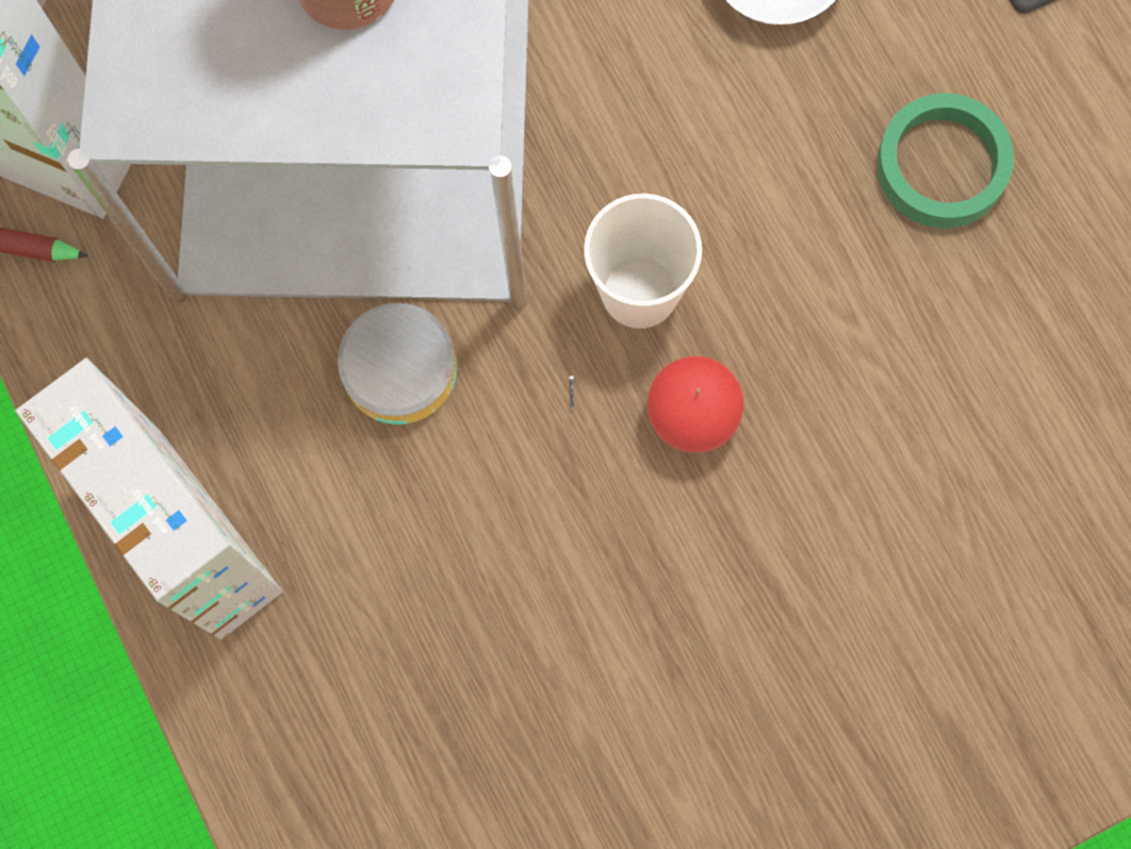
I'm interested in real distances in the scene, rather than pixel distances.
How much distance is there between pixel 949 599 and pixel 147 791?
94.9 cm

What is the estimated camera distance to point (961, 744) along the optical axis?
1326 millimetres

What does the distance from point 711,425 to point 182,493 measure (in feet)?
1.240

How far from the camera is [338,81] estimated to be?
45.21 inches

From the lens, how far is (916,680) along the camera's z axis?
1337mm

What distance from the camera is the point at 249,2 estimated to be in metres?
1.161

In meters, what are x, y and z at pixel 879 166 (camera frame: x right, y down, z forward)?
(0.237, -0.194, 1.412)

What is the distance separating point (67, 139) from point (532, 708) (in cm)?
51.8

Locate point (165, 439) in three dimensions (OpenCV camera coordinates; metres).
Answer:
(-0.293, 0.011, 1.373)

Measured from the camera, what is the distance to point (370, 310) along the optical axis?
4.504 ft

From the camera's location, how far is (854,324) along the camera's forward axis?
1.398m

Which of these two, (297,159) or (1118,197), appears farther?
(1118,197)

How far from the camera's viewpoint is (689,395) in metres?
1.322

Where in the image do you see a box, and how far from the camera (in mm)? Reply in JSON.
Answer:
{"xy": [148, 501], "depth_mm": 1168}

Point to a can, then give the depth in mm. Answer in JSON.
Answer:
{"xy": [397, 363], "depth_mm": 1361}

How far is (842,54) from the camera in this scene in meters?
1.448

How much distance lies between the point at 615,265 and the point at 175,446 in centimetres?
35.4

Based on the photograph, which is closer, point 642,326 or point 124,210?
point 124,210

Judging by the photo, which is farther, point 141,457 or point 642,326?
point 642,326
